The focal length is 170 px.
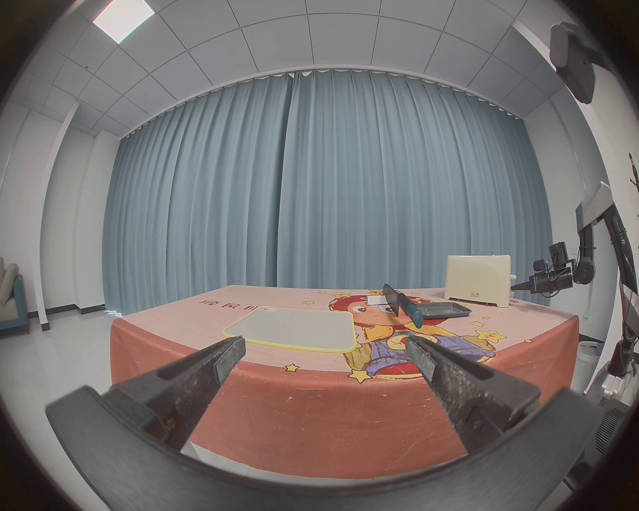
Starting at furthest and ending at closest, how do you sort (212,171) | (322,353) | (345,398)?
(212,171) → (322,353) → (345,398)

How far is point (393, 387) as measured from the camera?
17.3cm

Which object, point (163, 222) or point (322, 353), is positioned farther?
point (163, 222)

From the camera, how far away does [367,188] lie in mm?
1260

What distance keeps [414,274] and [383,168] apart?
2.807 ft

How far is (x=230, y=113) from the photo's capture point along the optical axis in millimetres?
1350

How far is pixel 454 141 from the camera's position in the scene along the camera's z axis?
118.9 centimetres

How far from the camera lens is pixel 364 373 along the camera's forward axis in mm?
197

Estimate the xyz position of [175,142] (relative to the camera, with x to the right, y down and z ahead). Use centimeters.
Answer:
(-164.2, -128.4, 140.1)

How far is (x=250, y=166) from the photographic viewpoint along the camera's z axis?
51.05 inches

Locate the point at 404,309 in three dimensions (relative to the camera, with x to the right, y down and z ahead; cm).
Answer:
(17.6, 11.4, 32.7)

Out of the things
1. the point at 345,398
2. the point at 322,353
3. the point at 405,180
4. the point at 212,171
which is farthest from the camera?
the point at 212,171

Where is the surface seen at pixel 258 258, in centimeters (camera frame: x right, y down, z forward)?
(-46.9, 3.0, 129.4)

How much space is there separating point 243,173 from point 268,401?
156.5 centimetres

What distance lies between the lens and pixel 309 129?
1.275 m

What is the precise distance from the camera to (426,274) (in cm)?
124.7

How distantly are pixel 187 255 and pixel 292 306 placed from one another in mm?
1443

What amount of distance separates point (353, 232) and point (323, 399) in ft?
3.819

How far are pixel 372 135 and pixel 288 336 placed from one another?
1.598m

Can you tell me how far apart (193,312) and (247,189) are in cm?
117.1

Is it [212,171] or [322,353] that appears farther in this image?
[212,171]

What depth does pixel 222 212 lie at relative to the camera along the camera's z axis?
52.77 inches

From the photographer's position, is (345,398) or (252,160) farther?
(252,160)
